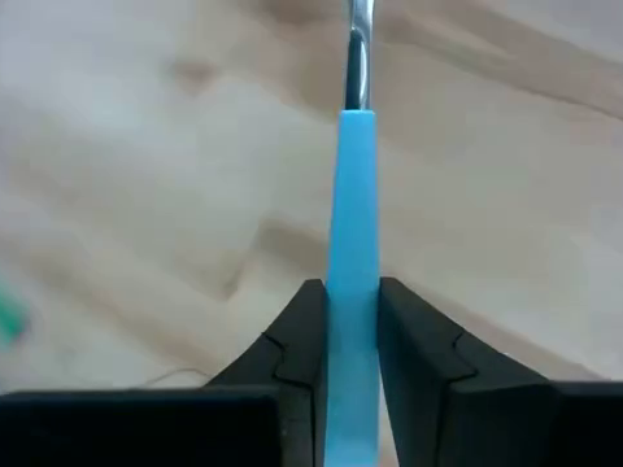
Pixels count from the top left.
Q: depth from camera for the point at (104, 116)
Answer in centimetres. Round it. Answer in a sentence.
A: The range from the camera to the point at (104, 116) is 19 cm.
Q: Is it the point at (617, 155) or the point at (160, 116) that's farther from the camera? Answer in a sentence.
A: Seen from the camera, of the point at (617, 155) and the point at (160, 116) the further one is the point at (160, 116).
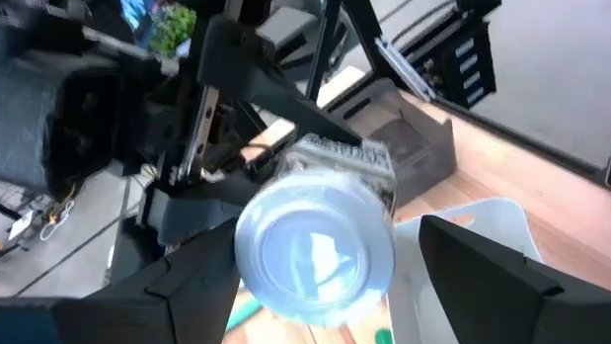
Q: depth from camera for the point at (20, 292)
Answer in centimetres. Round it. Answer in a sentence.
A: The range from the camera to the point at (20, 292) is 305 cm.
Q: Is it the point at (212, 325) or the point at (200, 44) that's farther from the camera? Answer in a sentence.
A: Seen from the camera, of the point at (212, 325) and the point at (200, 44) the further one is the point at (200, 44).
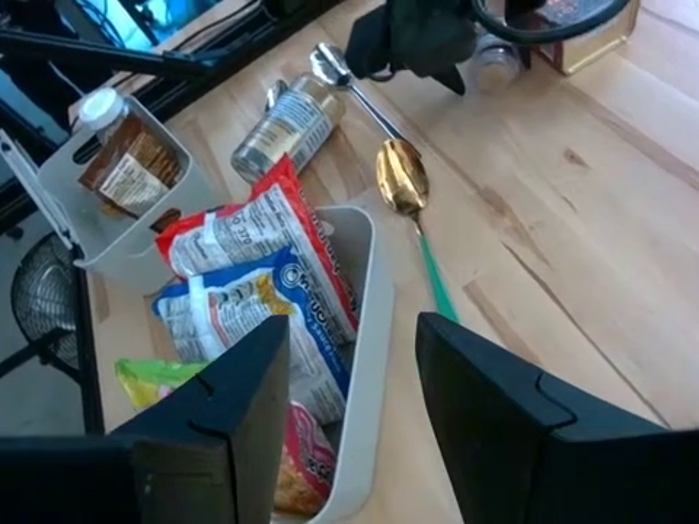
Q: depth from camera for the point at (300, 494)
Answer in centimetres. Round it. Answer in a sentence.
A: The range from the camera to the point at (300, 494) is 25 cm.
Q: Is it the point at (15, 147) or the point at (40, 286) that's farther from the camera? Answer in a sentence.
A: Seen from the camera, of the point at (15, 147) and the point at (40, 286) the further one is the point at (40, 286).
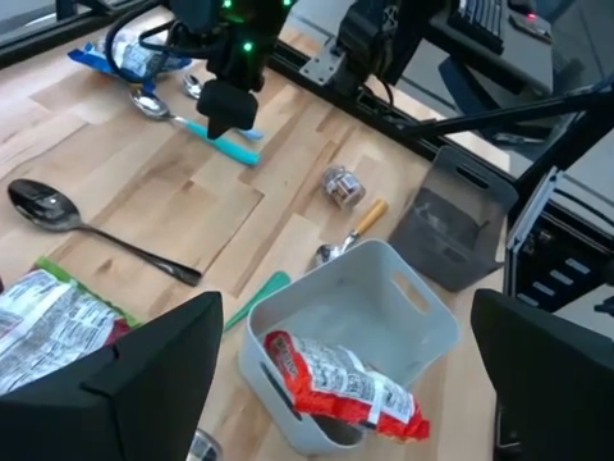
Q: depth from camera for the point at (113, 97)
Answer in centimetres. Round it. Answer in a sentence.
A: The range from the camera to the point at (113, 97) is 55 cm.
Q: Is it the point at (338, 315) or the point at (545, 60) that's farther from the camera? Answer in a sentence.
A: Seen from the camera, of the point at (338, 315) and the point at (545, 60) the further one is the point at (545, 60).
